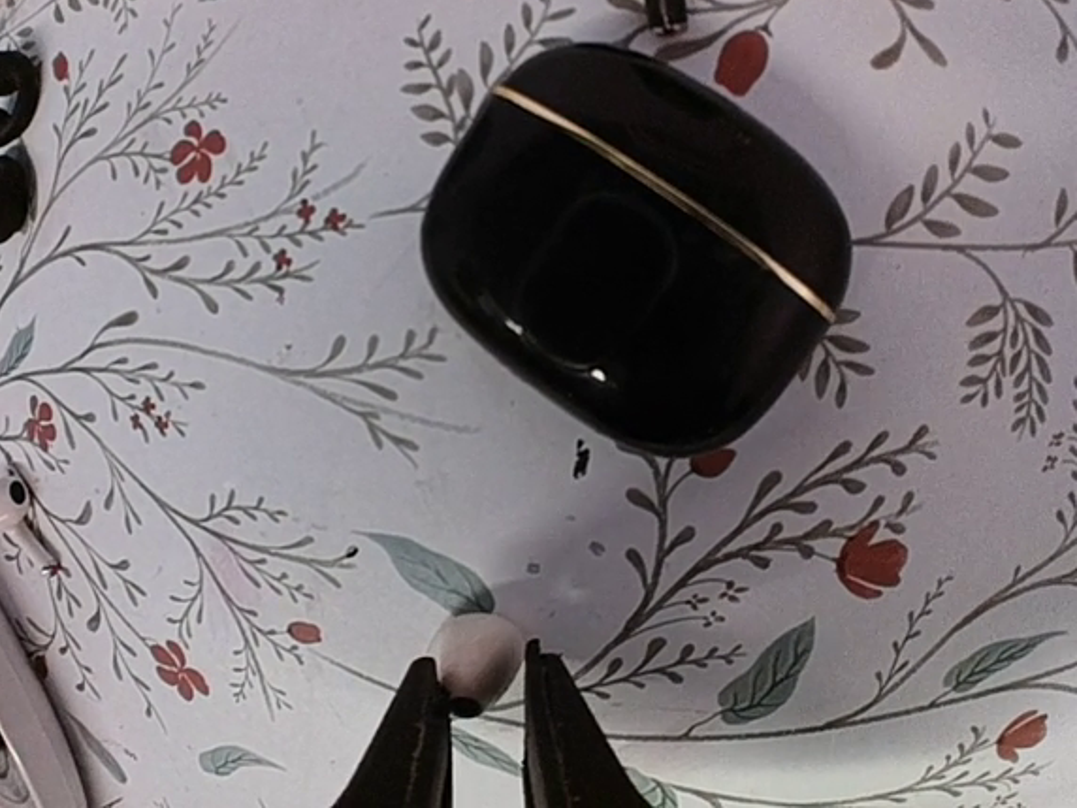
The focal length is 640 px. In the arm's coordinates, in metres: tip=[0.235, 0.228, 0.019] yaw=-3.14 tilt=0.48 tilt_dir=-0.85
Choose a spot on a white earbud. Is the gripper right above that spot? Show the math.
White earbud: at (477, 648)
Spot straight below the gripper: (506, 647)
Gap right in the image ≈ -0.001 m
Gap up in the image ≈ 0.006 m
Image right, in the arm's axes = (cos(yaw), sin(yaw)) = (cos(-3.14), sin(-3.14)) = (-1.000, -0.002)
Image up, in the arm's axes = (-sin(yaw), cos(yaw)) = (0.002, -1.000)
Move = gap right * image right + gap up * image up = -0.001 * (-1.000, -0.002) + 0.006 * (0.002, -1.000) = (0.001, -0.006) m
Goal = tip + move = (0.235, 0.228) + (0.001, -0.006) = (0.236, 0.222) m
Distance to move = sqrt(0.001^2 + (-0.006)^2) = 0.006 m
Lined up (within 0.02 m)? 0.006 < 0.02, so yes
